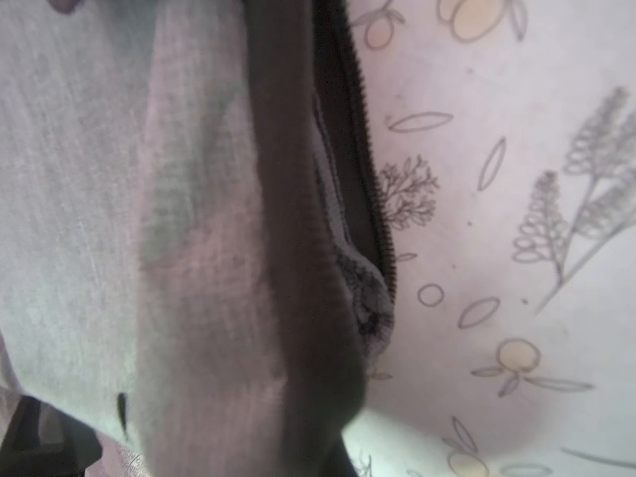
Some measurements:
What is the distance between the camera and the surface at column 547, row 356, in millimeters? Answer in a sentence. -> The surface at column 547, row 356 lies at roughly 67 mm from the camera.
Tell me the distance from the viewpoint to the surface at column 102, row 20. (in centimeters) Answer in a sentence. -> Looking through the camera, the surface at column 102, row 20 is about 6.0 cm away.
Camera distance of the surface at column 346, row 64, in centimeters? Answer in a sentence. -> The surface at column 346, row 64 sits 7.0 cm from the camera.
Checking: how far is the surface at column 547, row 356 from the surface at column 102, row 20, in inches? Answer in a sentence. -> As the crow flies, the surface at column 547, row 356 to the surface at column 102, row 20 is 5.1 in.
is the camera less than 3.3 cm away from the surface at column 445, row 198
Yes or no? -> No.
